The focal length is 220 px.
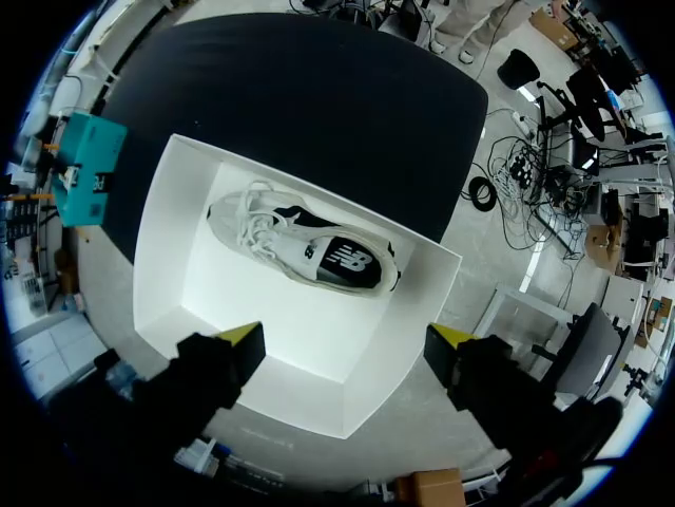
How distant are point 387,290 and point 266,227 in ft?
0.536

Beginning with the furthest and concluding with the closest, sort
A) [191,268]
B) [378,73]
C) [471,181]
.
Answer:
[471,181] > [191,268] > [378,73]

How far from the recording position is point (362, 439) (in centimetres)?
128.5

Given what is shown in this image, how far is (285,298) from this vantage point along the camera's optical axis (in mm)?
358

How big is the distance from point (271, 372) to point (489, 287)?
4.302 ft

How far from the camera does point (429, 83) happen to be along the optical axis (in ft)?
1.022

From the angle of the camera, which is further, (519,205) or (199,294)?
(519,205)

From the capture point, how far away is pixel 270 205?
0.288 metres

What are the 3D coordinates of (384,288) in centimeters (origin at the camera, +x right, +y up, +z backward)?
(4.7, -4.4, -24.2)

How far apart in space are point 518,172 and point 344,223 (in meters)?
1.351

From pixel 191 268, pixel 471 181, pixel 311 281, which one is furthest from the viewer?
pixel 471 181

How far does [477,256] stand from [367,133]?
3.624 ft

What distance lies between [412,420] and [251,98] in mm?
1989

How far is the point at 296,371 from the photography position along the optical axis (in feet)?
1.201

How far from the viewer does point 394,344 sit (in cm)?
28.2

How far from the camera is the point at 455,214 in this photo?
3.573 ft

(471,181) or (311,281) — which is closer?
(311,281)

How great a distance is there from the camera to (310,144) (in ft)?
1.082

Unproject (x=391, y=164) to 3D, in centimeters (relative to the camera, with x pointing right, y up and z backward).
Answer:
(8.0, 13.6, -33.3)

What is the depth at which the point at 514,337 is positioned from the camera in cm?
117.3

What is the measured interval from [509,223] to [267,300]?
139.9 cm

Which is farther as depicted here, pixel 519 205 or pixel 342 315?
pixel 519 205

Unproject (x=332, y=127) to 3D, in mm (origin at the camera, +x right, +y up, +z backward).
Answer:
(-15, 199, -326)
